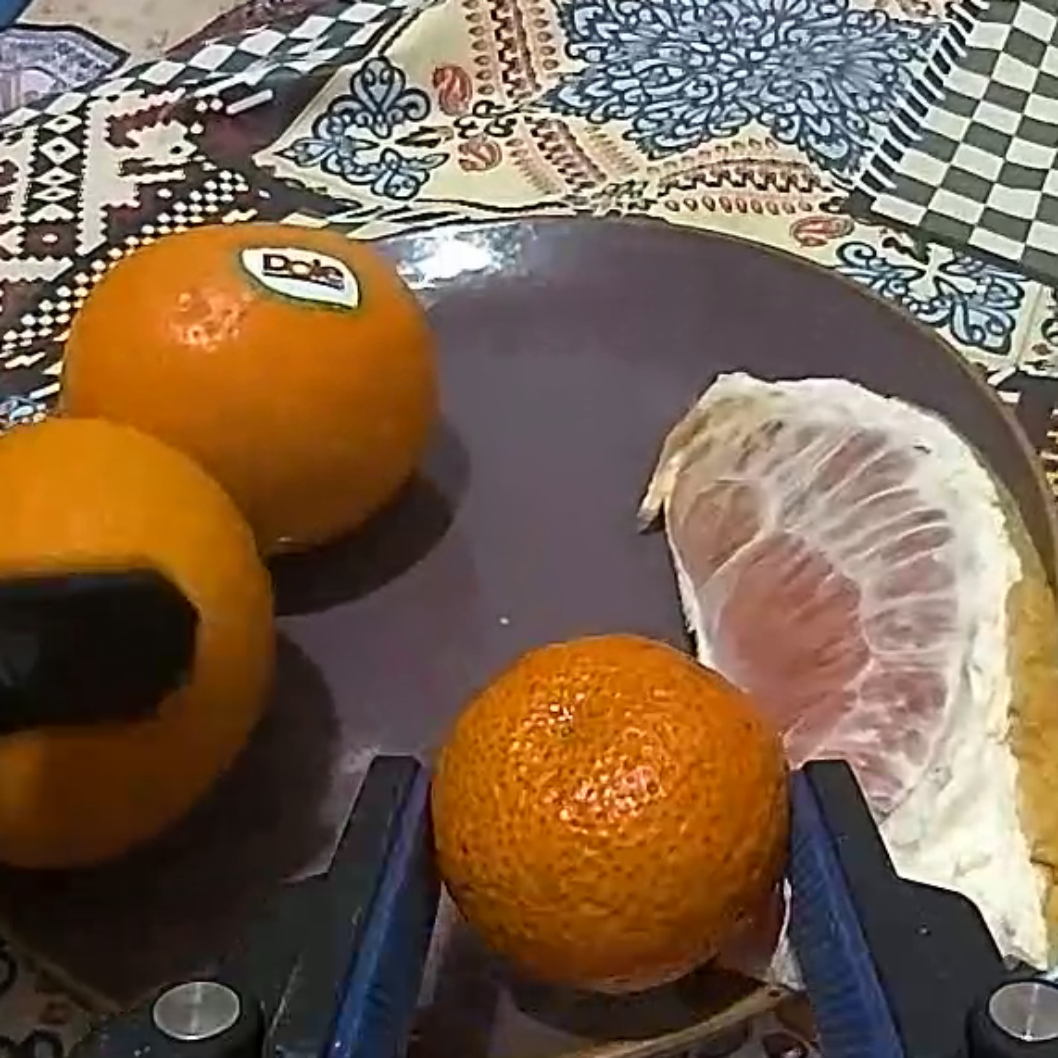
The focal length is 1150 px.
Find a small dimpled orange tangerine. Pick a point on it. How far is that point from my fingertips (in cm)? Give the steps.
Where the fingertips would meet: pixel (608, 836), depth ≈ 12.9 cm
Small dimpled orange tangerine: pixel (610, 814), depth ≈ 10.5 cm
Forward = object depth − fingertip depth = 10.5 − 12.9 = -2.4 cm
Right of the fingertips ≈ 0.0 cm
Down from the fingertips ≈ -0.9 cm
Distance = √(forward² + right² + down²) = √((-2.4)² + 0.0² + (-0.9)²) = 2.6 cm
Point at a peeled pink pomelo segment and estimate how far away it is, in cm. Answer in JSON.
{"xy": [875, 629], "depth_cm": 14.6}
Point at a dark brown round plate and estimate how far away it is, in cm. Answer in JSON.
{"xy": [634, 332], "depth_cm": 23.4}
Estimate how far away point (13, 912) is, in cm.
13.9
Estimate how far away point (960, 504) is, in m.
0.155
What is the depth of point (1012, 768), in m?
0.124
